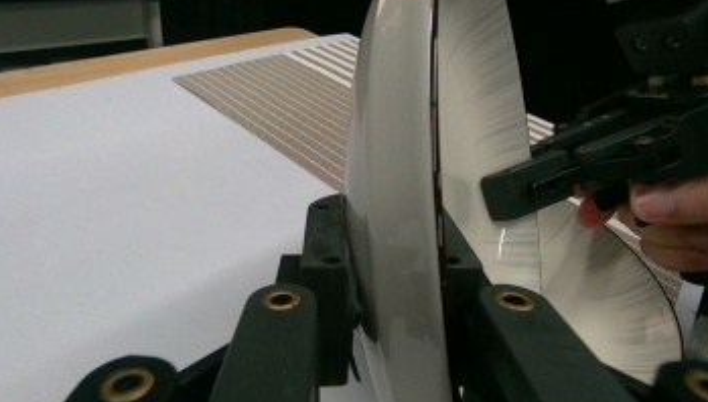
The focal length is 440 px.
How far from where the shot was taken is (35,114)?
345mm

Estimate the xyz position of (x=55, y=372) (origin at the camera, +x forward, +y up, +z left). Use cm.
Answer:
(18.7, -7.7, 13.4)

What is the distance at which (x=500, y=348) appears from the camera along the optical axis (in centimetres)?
6.3

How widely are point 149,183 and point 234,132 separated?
0.094 metres

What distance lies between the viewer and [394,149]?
7.3 centimetres

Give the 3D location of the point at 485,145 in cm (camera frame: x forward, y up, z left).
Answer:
(22.2, 2.7, -6.5)

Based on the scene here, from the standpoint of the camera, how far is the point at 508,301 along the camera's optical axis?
7.5 cm

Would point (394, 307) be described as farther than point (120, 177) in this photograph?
No

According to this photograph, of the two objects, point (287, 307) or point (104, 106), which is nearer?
point (287, 307)

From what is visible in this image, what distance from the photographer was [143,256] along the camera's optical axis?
0.250 metres

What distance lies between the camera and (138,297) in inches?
8.96

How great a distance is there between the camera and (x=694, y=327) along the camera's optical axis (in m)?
0.289

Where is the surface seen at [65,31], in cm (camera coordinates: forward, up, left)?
(146.6, 58.4, 99.2)

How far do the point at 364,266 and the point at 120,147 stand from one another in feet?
1.027

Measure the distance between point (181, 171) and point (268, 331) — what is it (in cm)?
28.6

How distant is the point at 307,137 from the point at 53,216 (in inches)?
8.06

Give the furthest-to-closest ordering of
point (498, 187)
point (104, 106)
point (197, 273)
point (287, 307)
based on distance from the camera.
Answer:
point (104, 106)
point (197, 273)
point (498, 187)
point (287, 307)

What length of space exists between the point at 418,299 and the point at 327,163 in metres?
0.298

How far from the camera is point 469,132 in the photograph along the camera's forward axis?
8.54 inches

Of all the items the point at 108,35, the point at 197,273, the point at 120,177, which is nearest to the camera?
the point at 197,273

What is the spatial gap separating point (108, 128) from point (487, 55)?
29.5 centimetres

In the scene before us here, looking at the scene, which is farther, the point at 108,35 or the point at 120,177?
the point at 108,35

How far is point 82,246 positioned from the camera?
247 millimetres
